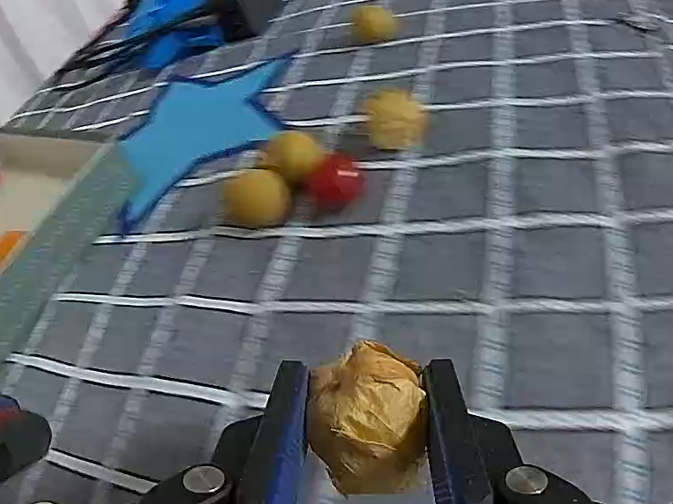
Q1. will need to grip the wrinkled tan-yellow fruit at (256,196), how wide is it
[millimetres]
A1. roughly 29 millimeters

Q2. Depth estimate for the wrinkled tan-yellow fruit at (256,196), please. [millimetres]
A2. roughly 223 millimeters

